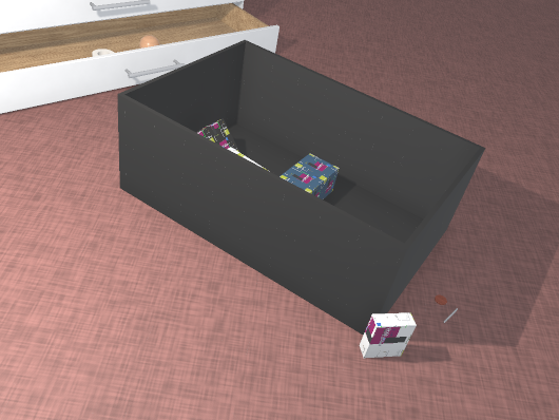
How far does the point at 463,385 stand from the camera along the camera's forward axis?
948mm

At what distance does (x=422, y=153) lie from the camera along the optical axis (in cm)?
121.0

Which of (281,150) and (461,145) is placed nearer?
(461,145)

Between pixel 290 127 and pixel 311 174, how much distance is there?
0.192 meters

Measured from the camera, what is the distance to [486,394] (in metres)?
0.942

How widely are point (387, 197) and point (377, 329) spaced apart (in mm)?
468

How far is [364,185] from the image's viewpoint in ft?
4.372

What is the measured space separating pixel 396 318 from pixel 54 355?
542mm

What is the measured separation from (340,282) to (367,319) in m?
0.081

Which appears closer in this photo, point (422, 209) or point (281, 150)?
point (422, 209)

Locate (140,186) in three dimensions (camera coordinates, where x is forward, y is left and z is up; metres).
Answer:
(1.155, 0.280, 0.048)

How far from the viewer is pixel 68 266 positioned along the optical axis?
1010mm

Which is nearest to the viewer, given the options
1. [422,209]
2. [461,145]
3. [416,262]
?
[416,262]

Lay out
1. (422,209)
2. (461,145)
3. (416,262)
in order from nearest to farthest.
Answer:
(416,262) < (461,145) < (422,209)

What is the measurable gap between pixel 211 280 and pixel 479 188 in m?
0.760

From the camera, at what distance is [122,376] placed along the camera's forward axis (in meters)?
0.859

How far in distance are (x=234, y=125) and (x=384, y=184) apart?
420 mm

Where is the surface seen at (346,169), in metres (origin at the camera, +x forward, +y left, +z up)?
(1.340, -0.158, 0.096)

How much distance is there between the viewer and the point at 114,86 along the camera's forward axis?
4.865ft

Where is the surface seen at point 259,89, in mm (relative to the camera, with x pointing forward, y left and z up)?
(1373, 46, 289)

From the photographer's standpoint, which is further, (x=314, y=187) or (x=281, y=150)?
(x=281, y=150)

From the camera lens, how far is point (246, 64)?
136.3cm

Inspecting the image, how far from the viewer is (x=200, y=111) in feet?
4.292
